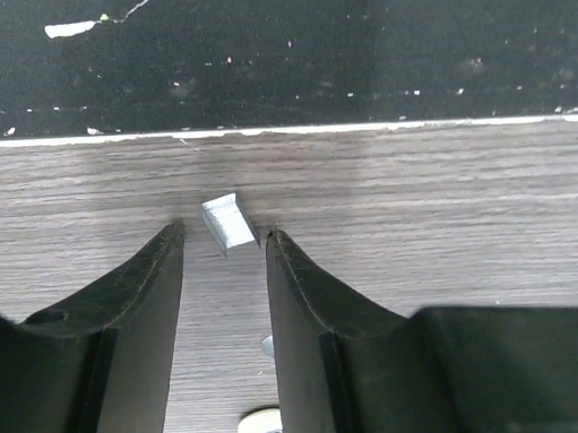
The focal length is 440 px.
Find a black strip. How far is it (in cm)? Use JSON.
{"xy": [230, 23], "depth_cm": 11.1}
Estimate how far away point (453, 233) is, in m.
0.15
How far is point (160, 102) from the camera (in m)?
0.12
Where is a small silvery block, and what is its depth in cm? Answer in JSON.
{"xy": [227, 223], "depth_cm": 14.9}
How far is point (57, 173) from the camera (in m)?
0.14
